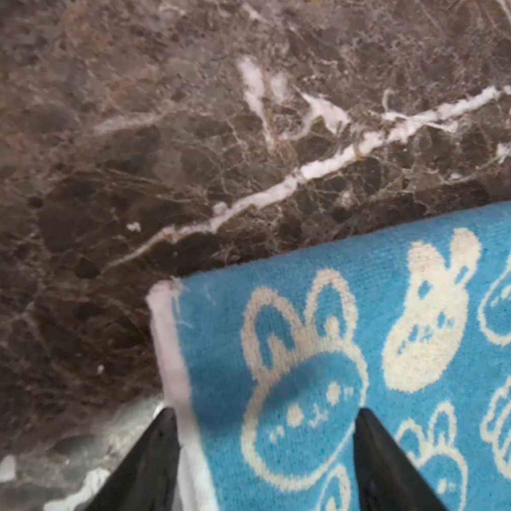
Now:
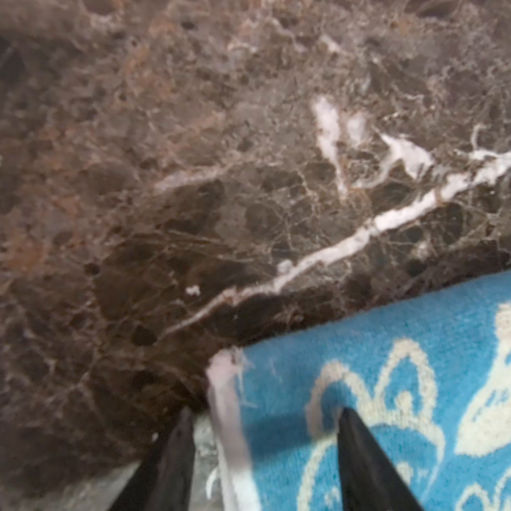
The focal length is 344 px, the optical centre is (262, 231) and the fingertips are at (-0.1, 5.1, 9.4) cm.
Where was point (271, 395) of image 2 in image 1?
[206, 317]
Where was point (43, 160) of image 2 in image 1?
out of view
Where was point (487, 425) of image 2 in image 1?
[415, 361]
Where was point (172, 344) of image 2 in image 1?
[114, 277]
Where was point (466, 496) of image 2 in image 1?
[402, 431]
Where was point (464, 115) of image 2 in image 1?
[374, 81]
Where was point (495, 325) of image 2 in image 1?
[407, 259]
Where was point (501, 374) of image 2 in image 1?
[418, 306]
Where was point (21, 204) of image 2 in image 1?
out of view
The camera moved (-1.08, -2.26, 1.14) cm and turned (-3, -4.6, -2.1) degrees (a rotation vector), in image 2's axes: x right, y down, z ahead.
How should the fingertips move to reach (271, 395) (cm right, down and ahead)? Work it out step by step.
Same point in image 1: (206, 317)
Lens distortion: small
Corrected for the turn = (206, 317) rotated by (3, 4.6, 2.1) degrees = (232, 296)
Disparity in y = 296 - 395 = -99 px
Pixels from centre = 296 - 231 = 65 px
Depth = (focal length * move down - pixels from centre * move ahead) / disparity = (344 * (-2.26) - 65 * 1.14) / (-99) = (-777.44 - 74.1) / (-99) = -851.54 / (-99) = 8.6 cm
Right of the camera ≈ 0.2 cm
Down from the camera ≈ 3.8 cm
From the fingertips = (right, down, depth) - fingertips = (0.2, 3.8, 8.6) - (-0.1, 5.1, 9.4) = (0.3, -1.3, -0.8) cm
Between the fingers? maybe
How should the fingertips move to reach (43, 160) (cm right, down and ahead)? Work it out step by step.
Same point in image 1: out of view, so can't triangulate
Depth ≈ 7.7 cm
Right of the camera = (x - centre x) * depth / focal length = (43 - 262) * 7.7 / 344 = -4.9 cm
Down from the camera = (y - centre y) * depth / focal length = (160 - 231) * 7.7 / 344 = -1.6 cm
From the fingertips = (right, down, depth) - fingertips = (-4.9, -1.6, 7.7) - (-0.1, 5.1, 9.4) = (-4.8, -6.7, -1.7) cm
Between the fingers? no
